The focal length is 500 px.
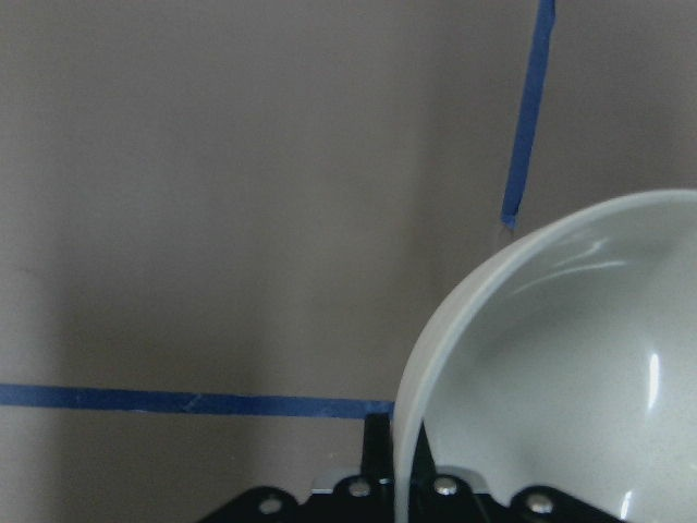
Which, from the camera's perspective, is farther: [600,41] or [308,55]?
[600,41]

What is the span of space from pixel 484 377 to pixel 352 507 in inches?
4.61

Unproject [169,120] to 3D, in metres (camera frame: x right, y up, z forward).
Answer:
(-0.078, 0.061, 0.215)

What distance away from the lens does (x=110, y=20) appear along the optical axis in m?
0.206

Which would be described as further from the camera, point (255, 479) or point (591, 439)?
point (255, 479)

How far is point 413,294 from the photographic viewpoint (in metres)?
0.245

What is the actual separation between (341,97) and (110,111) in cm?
9.8

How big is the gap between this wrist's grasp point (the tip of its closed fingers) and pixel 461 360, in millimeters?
57

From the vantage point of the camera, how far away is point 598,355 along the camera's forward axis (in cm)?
21.3

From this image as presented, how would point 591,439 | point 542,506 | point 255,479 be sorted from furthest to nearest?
point 255,479
point 591,439
point 542,506

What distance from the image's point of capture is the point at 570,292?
21.5cm

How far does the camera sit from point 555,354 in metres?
0.213

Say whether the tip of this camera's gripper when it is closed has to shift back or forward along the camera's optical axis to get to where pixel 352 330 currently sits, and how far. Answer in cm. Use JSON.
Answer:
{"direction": "forward", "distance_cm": 8.2}

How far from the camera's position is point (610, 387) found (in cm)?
21.2

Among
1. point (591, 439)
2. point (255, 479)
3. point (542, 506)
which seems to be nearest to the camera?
point (542, 506)

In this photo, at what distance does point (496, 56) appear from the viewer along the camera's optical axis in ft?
0.776

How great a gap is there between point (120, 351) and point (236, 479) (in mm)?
82

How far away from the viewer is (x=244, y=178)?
22.4 cm

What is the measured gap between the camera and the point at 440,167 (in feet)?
0.784

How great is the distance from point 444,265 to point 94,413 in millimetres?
175

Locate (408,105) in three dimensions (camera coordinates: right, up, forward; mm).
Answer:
(26, 73, 232)

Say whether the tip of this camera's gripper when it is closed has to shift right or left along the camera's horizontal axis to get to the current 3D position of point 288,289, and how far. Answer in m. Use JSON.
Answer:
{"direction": "left", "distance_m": 0.042}

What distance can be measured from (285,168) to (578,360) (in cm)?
15.1

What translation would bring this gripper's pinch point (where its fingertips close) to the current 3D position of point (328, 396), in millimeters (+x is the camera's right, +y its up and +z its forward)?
(-24, -7, 84)

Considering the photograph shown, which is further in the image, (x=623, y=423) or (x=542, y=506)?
(x=623, y=423)

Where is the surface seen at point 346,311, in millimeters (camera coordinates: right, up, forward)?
(-2, -23, 240)

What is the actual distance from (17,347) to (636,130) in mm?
308
